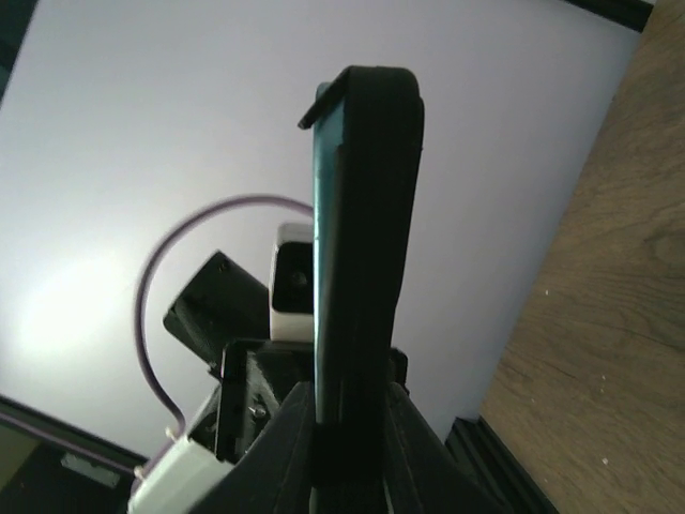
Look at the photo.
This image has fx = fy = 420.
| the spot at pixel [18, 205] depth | 70cm |
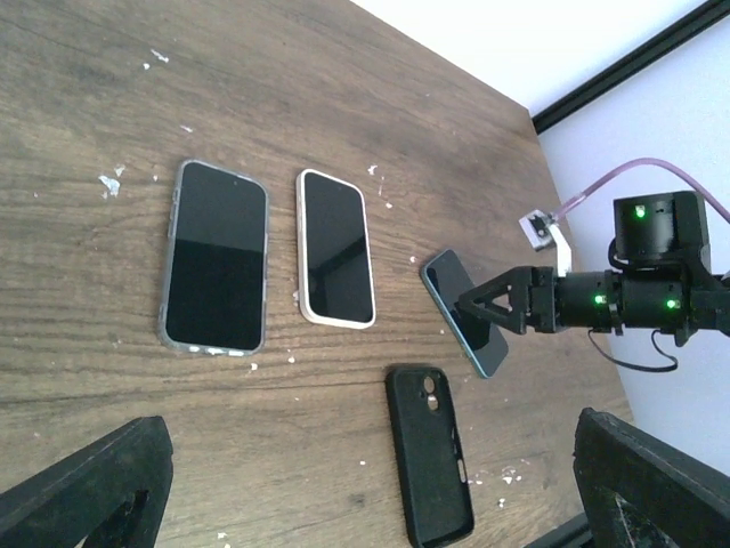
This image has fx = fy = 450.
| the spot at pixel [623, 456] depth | 8cm |
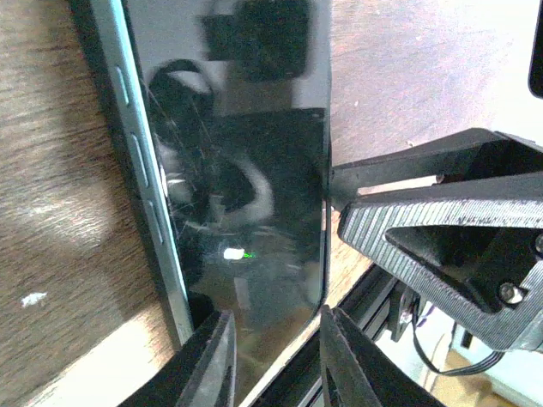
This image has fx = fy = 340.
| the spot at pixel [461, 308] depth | 12cm |
